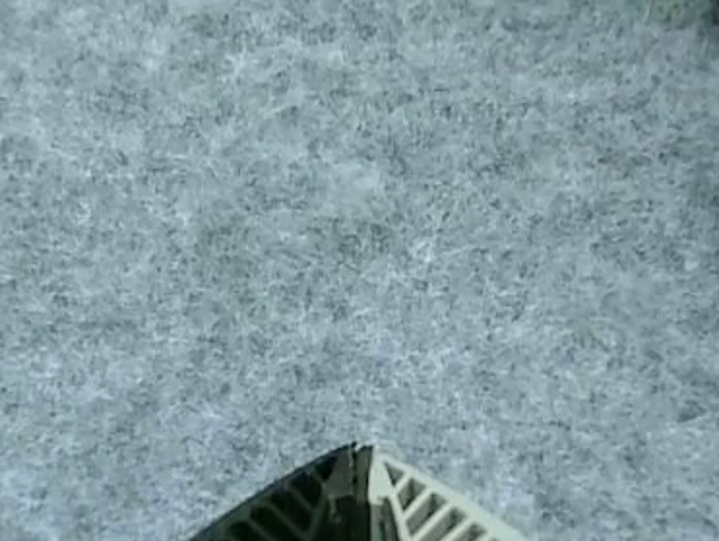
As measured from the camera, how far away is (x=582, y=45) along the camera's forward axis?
5.41 inches

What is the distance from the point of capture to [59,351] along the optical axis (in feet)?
0.449

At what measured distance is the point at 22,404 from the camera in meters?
0.136

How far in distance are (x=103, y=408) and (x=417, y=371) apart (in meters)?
0.048

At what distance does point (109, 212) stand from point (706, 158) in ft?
0.304

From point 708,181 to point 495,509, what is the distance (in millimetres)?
60

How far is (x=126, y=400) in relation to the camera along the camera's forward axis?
0.135 m

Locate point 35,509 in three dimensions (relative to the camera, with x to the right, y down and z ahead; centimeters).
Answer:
(-4.9, 3.6, 13.3)

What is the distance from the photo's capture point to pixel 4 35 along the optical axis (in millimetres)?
144

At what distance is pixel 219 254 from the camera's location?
0.137m

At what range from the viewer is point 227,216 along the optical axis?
0.138m

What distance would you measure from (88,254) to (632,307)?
0.084 m

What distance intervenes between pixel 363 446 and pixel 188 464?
27mm

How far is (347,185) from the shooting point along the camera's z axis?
0.137 m

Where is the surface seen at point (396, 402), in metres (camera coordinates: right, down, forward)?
(0.006, 0.020, 0.132)

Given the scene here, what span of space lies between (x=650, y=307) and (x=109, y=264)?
0.083 meters

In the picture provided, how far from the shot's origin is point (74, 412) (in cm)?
13.5

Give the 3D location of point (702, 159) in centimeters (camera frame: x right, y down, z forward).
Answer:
(5.3, -1.7, 13.4)
